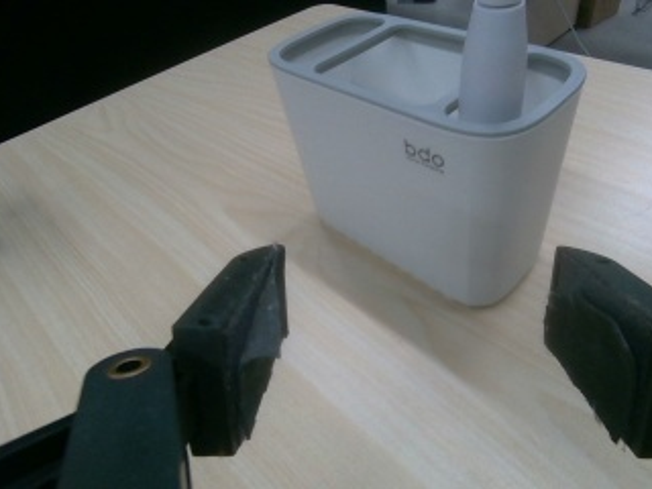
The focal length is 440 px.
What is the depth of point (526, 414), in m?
0.201
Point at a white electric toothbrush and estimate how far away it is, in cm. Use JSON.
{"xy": [496, 45], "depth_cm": 14.5}
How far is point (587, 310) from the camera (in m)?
0.081
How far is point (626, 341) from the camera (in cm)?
7.2
